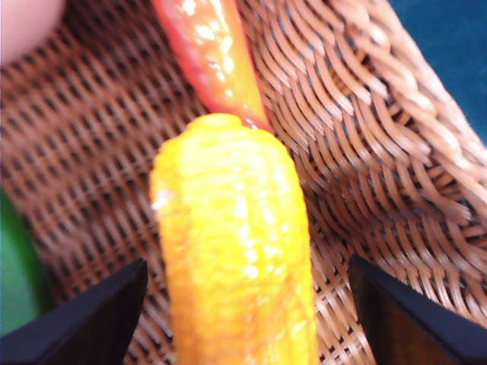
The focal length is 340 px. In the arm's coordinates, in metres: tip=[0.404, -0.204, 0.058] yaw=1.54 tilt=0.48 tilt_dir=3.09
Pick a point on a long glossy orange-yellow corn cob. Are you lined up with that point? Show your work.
Long glossy orange-yellow corn cob: at (231, 252)
Where the gripper would land: (251, 265)
Gap right in the image ≈ -0.006 m
Gap up in the image ≈ 0.007 m
Image right, in the arm's axes = (cos(yaw), sin(yaw)) = (cos(1.54), sin(1.54)) = (0.031, 1.000)
Image up, in the arm's axes = (-sin(yaw), cos(yaw)) = (-1.000, 0.031)
Move = gap right × image right + gap up × image up = -0.006 × (0.031, 1.000) + 0.007 × (-1.000, 0.031) = (-0.007, -0.006) m
Target = tip + move = (0.404, -0.204) + (-0.007, -0.006) = (0.397, -0.210) m
Distance to move = √((-0.007)² + (-0.006)²) = 0.009 m
Lined up (within 0.02 m)? 0.009 < 0.02, so yes
